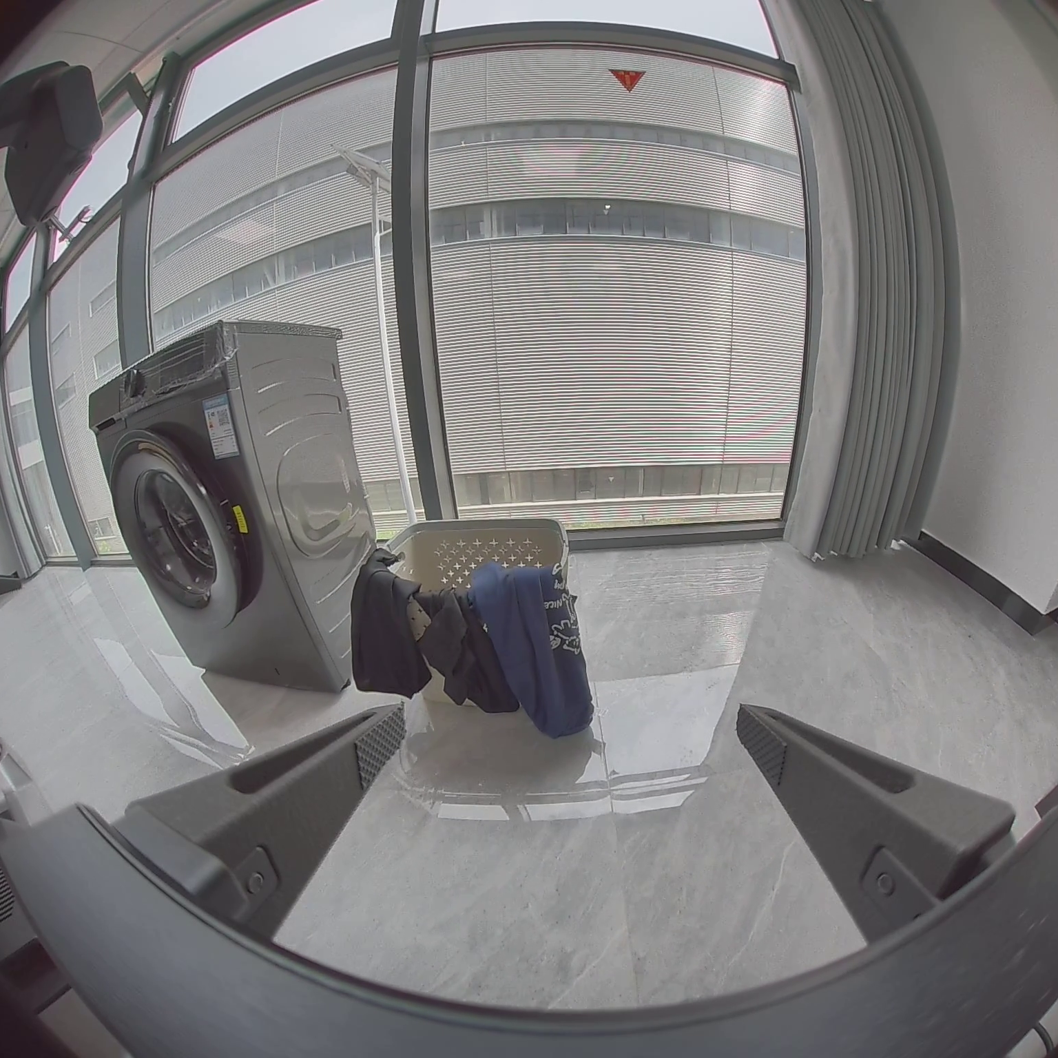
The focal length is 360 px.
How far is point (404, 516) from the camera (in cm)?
139.8
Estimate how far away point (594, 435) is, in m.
1.319
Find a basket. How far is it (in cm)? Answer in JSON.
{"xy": [439, 552], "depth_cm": 84.3}
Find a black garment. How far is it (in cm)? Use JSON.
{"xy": [457, 645], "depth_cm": 56.7}
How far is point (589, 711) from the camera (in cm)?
64.3
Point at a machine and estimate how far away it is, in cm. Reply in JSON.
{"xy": [251, 567], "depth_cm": 58.3}
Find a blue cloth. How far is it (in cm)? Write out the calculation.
Location: (526, 607)
Opposite edges: (500, 662), (577, 627)
Size in the image = √((577 − 500)² + (662 − 627)²) = 85 px
Real size ≈ 14.7 cm
Distance from the camera = focal length × real size ÷ size in the image = 360 × 14.7 ÷ 85 = 62.3 cm
